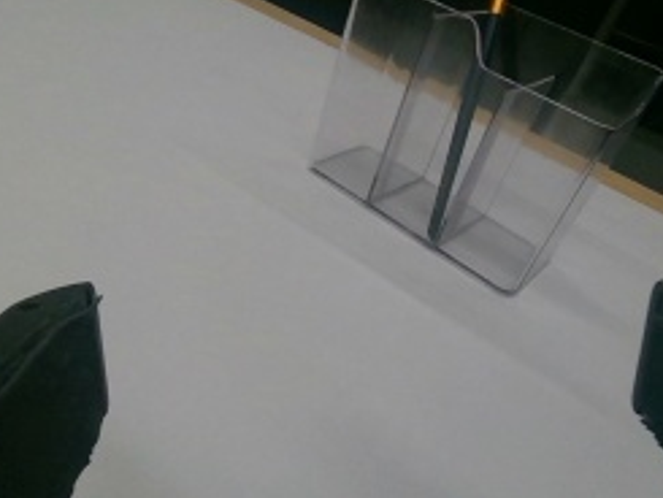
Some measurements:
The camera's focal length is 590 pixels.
the spot at pixel (188,474) depth value: 16.2 cm
the spot at pixel (77,428) distance from the spot at pixel (234,247): 17.2 cm
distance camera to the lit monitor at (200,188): no lit monitor in this image
viewer distance to the organizer at (480,120): 24.9 cm
